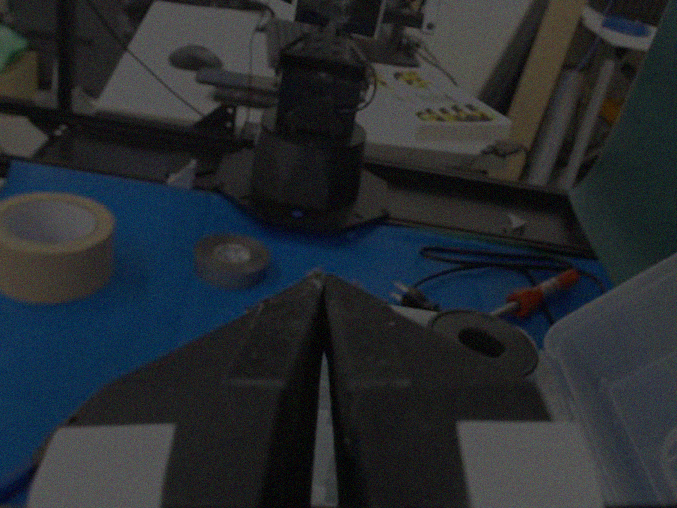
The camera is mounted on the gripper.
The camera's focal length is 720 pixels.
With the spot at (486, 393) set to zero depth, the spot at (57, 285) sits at 533 mm.
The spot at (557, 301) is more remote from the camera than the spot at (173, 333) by 102 mm.
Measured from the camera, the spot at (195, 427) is 81 mm away.
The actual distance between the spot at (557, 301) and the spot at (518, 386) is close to 649 mm.
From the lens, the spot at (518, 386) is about 90 mm away.
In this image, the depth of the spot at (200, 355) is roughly 104 mm.
